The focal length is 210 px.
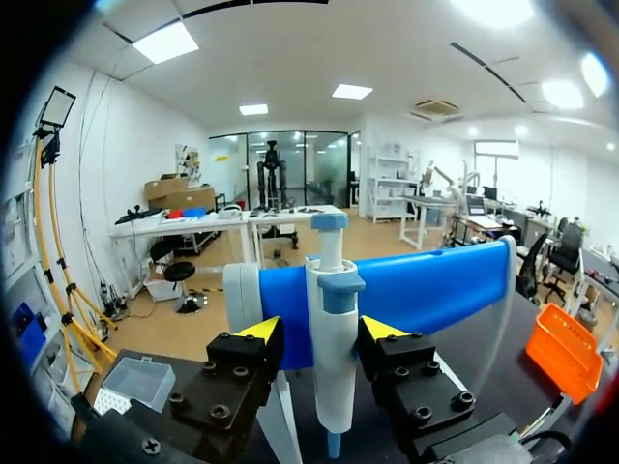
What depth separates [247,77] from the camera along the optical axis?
2.173 m

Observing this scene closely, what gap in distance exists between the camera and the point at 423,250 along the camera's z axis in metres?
2.864

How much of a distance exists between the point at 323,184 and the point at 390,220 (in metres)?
2.230

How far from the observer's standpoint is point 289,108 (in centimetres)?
391.2

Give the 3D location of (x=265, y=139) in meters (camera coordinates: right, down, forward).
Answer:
(-1.485, -2.796, 4.963)

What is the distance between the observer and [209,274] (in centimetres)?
220.3

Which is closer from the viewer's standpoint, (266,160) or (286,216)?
(286,216)

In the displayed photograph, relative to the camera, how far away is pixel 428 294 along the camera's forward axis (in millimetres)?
137

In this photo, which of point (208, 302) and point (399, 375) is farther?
point (208, 302)

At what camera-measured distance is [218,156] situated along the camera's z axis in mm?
4852

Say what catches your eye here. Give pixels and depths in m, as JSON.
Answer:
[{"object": "pipette", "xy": [335, 382], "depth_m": 0.093}]

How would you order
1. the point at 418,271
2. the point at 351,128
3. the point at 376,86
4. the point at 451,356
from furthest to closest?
the point at 351,128
the point at 376,86
the point at 451,356
the point at 418,271

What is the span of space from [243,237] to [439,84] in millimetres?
3323

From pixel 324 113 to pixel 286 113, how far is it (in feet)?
3.008

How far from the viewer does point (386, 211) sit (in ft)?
14.462

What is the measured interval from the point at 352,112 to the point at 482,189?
3.380 m

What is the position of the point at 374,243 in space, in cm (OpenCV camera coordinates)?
(87.0, 1.3, 320.0)

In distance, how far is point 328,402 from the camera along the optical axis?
3.66 inches
